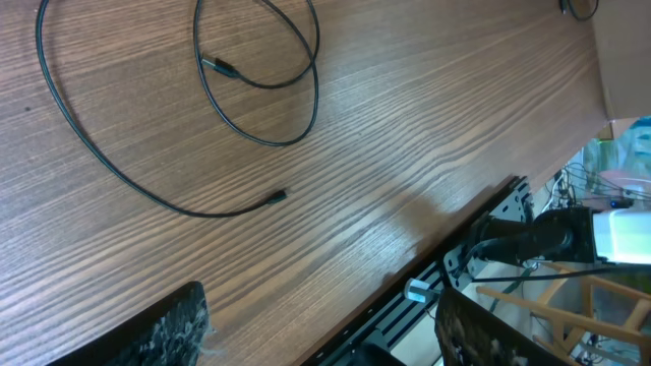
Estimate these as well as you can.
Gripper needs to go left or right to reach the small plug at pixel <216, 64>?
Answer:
My answer: left.
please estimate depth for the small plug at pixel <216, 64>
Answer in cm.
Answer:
30.9 cm from the camera.
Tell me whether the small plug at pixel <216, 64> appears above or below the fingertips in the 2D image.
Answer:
In the 2D image, the small plug at pixel <216, 64> is above the fingertips.
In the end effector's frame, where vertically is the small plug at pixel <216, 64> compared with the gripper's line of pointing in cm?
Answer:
That's 3.7 cm up, gripper frame.
